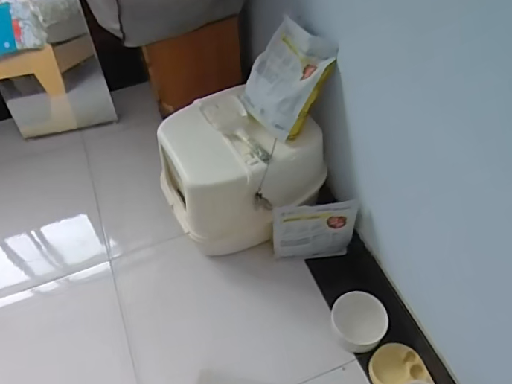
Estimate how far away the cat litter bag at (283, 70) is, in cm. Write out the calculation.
Endpoints: (326, 38), (275, 137)
Actual size ~ 32.6 cm
Apparent size = sqrt((326 - 275)**2 + (137 - 38)**2) = 111 px
Focal length ~ 450 px
Distance = focal length * actual size / apparent size = 450 * 32.6 / 111 = 132.2 cm
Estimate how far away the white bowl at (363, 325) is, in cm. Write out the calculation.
Endpoints: (359, 290), (359, 353)
Actual size ~ 18.9 cm
Apparent size = 353 - 290 = 63 px
Distance = focal length * actual size / apparent size = 450 * 18.9 / 63 = 135.0 cm
